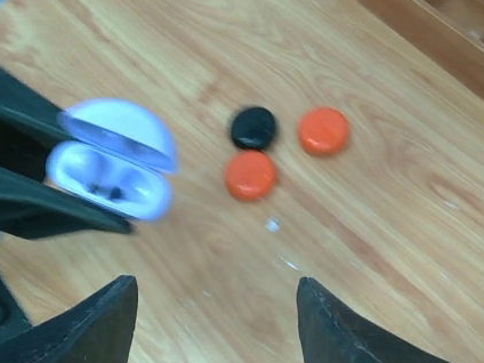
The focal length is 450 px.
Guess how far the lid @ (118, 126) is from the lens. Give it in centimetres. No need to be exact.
Approx. 16 cm.
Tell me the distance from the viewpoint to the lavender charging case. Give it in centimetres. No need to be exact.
Approx. 17 cm.
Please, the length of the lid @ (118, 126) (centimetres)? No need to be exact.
Approx. 4 cm.
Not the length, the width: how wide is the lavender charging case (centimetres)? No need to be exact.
Approx. 5 cm.
